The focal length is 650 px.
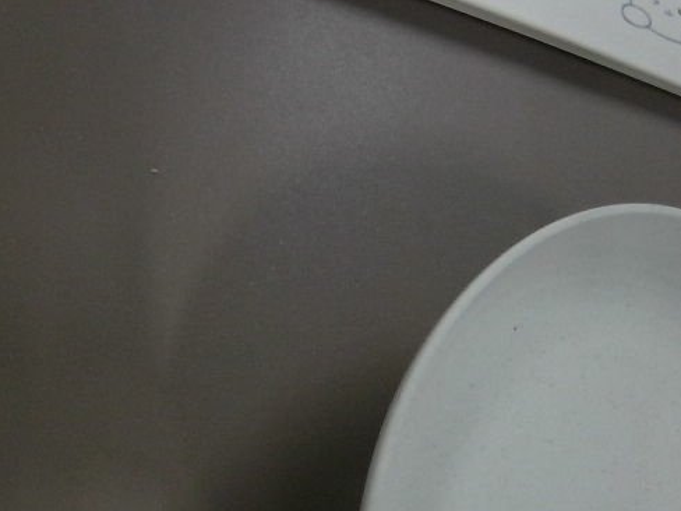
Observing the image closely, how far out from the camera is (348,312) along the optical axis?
226mm

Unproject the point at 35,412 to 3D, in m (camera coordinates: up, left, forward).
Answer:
(-0.044, 0.086, 0.180)

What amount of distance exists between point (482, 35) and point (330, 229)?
11.8 cm

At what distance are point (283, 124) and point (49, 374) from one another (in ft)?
0.37

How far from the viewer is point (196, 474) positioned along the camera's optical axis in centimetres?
19.4

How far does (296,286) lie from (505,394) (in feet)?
0.25

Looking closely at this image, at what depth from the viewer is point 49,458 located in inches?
7.06

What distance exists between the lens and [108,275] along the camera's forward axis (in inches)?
7.72

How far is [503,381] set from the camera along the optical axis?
199mm

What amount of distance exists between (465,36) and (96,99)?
0.15 m

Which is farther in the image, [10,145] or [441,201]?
[441,201]

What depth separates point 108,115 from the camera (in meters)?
0.21

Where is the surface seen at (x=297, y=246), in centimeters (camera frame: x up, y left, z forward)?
(0.3, 1.5, 22.4)

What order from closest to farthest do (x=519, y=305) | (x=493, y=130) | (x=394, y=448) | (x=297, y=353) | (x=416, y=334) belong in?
(x=394, y=448) → (x=519, y=305) → (x=297, y=353) → (x=416, y=334) → (x=493, y=130)

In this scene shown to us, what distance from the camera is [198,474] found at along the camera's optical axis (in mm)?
195

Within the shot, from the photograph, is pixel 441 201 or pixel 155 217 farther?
pixel 441 201

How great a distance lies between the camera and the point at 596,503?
21.1 centimetres

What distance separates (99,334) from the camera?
19.2cm

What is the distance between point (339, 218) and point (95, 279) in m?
0.09

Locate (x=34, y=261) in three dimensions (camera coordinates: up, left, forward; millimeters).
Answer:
(-2, 91, 188)

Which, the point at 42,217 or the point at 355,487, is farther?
the point at 355,487

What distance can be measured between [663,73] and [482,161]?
0.12m

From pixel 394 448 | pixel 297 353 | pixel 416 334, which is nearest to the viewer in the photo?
pixel 394 448
